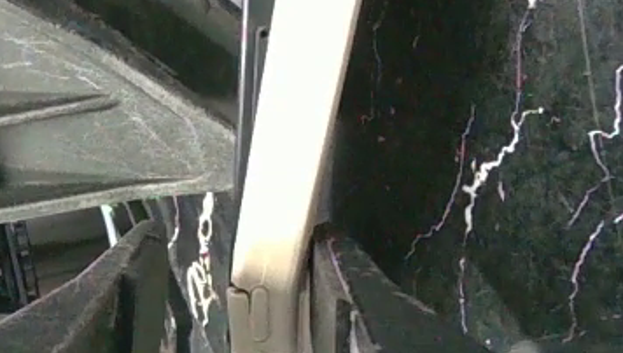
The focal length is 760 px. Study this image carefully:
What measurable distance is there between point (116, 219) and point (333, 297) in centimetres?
34.7

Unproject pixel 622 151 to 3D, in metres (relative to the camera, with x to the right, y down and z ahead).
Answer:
(0.046, -0.004, 0.114)

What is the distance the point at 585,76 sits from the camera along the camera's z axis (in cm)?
11.8

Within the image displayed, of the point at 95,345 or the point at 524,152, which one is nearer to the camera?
the point at 95,345

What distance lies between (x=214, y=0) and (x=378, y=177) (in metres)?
0.06

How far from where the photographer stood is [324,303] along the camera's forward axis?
0.11 meters

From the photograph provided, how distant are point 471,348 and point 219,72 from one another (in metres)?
0.13

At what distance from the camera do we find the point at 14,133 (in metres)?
0.18

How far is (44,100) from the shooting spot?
0.559 ft

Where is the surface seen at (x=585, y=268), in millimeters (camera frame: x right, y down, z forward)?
(44, 15, 126)

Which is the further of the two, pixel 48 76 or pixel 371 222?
pixel 371 222

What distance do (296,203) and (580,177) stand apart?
4.5 cm

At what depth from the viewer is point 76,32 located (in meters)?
0.16

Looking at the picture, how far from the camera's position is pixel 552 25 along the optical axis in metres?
0.12

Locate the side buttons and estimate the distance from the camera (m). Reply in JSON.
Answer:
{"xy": [258, 311], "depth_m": 0.132}

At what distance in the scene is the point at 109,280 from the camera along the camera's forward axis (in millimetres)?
106

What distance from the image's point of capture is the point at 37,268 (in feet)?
1.39

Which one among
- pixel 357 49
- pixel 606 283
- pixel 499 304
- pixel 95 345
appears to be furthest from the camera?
pixel 357 49
